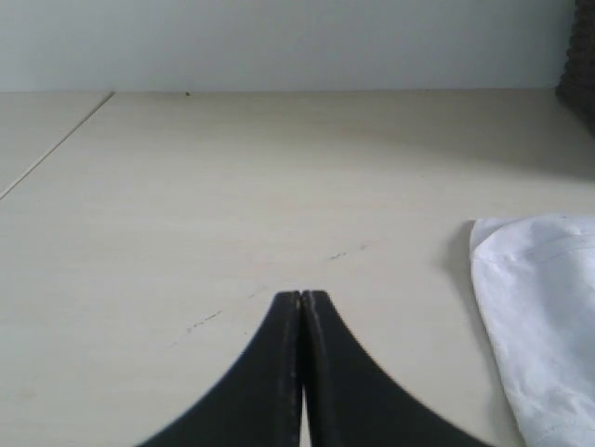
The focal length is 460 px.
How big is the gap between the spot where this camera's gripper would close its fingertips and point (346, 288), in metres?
0.236

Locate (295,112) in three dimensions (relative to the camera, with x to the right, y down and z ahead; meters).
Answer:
(-0.001, -0.121, 0.612)

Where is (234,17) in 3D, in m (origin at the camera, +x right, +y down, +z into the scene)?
(-0.082, -0.249, 0.618)

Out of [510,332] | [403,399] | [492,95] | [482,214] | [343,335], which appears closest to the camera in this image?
[403,399]

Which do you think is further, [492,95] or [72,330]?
[492,95]

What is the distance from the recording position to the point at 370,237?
0.397m

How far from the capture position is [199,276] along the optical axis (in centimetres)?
36.8

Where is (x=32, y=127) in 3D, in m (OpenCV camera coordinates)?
(-0.347, -0.099, 0.608)

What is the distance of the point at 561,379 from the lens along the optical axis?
281 mm

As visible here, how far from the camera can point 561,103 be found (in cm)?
59.1

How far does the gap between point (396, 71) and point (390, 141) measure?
156mm

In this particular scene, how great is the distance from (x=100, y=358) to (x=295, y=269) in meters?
0.152

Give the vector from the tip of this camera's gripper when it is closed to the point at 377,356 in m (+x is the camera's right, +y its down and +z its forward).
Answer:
(0.052, 0.068, 0.180)

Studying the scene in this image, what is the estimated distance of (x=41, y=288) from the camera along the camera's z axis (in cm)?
36.6

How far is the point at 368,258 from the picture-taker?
0.376 m

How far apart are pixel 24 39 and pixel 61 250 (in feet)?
1.391

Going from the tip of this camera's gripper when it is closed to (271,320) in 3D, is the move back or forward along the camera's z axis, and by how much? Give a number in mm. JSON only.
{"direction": "back", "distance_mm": 22}

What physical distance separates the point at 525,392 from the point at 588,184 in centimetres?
25.9

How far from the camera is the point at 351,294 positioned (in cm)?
34.5

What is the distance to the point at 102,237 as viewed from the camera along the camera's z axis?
41.3 centimetres

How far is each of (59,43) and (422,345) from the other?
64.1 cm

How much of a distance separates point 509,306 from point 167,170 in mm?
359

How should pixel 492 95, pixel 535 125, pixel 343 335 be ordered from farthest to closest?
1. pixel 492 95
2. pixel 535 125
3. pixel 343 335

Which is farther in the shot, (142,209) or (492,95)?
(492,95)

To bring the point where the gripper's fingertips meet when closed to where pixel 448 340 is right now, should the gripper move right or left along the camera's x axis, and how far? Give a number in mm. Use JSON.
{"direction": "right", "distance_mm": 100}

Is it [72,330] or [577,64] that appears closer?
[72,330]

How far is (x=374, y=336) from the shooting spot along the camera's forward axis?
312 millimetres
